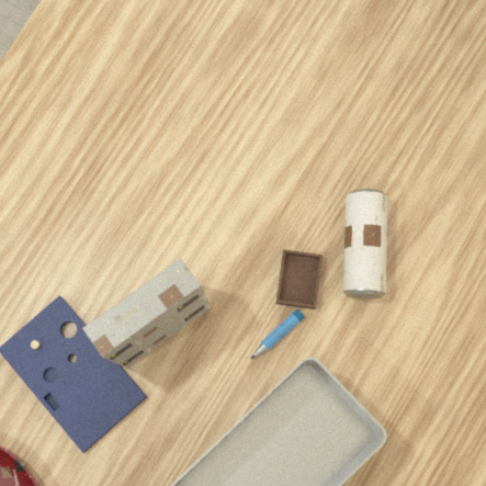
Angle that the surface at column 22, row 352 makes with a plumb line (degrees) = 90
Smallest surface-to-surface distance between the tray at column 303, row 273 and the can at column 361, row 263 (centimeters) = 2.8
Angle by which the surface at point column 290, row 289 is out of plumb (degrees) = 90
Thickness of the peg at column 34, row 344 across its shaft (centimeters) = 1.0
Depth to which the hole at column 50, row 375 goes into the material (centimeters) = 0.8
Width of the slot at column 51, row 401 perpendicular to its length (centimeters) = 1.1
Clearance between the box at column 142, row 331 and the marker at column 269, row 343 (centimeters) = 7.9
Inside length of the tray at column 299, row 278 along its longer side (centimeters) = 6.2
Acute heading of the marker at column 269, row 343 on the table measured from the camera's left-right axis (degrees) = 42
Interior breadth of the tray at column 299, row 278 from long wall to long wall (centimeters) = 4.4
